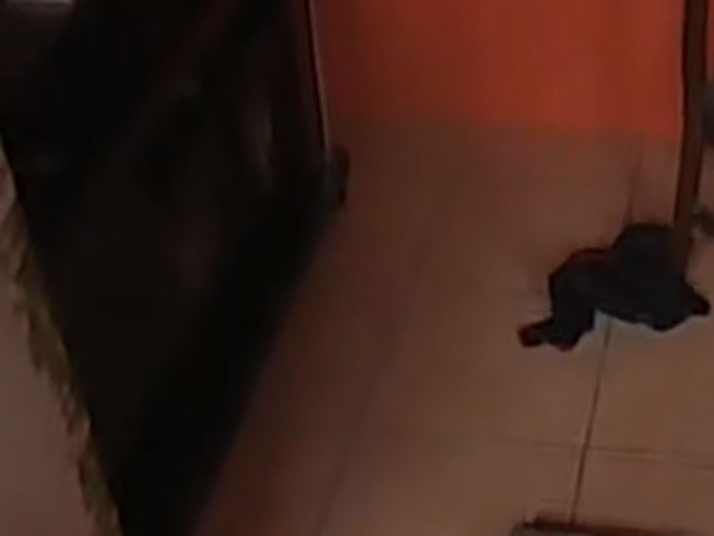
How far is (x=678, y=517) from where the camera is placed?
221.0 centimetres

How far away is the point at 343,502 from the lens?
7.340 feet

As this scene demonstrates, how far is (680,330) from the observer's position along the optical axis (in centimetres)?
250.8

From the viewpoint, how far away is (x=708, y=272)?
2.602m

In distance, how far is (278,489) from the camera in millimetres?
2241

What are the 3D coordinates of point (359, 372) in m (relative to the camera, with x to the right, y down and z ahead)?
(0.011, 0.173, 2.438)

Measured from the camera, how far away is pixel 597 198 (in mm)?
2918

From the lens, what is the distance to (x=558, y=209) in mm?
2872

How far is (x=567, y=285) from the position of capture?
2.602 metres

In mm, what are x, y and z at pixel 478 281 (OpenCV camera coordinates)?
(227, 25, 2661)

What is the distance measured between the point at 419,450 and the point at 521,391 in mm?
220

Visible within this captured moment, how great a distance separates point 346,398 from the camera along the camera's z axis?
93.88 inches

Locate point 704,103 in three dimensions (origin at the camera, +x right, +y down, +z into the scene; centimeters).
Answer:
(60.7, -28.9, 243.9)
